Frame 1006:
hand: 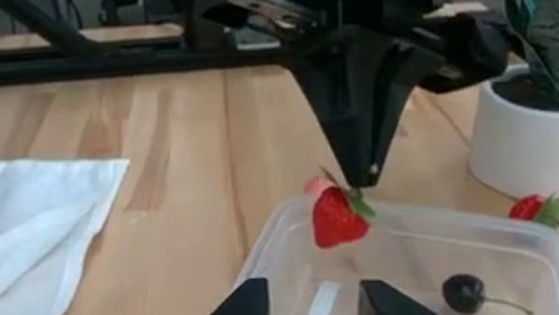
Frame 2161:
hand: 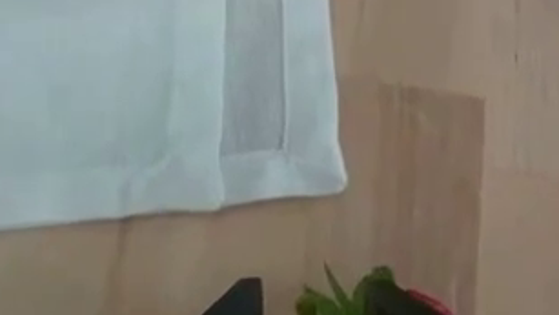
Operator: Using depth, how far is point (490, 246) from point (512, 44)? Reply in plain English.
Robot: Around 6 cm.
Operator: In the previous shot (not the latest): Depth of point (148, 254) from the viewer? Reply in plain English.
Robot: Point (148, 254) sits about 41 cm away.
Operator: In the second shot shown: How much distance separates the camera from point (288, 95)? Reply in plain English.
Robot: Estimated at 16 cm.
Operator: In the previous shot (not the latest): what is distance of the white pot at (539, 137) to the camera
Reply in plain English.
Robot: Roughly 43 cm.
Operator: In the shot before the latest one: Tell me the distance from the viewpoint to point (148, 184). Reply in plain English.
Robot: 49 cm.
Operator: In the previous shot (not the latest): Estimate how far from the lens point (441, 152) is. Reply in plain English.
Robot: Approximately 53 cm.
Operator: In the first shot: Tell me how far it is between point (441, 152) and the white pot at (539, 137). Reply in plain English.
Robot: They're about 11 cm apart.
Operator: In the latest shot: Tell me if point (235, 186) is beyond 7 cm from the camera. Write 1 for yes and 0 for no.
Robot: 1
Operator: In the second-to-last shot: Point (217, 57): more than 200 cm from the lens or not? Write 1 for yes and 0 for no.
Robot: 0
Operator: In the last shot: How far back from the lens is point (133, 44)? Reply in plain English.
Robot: I'd estimate 16 cm.
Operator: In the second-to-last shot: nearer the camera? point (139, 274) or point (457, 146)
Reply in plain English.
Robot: Point (139, 274) sits closer.
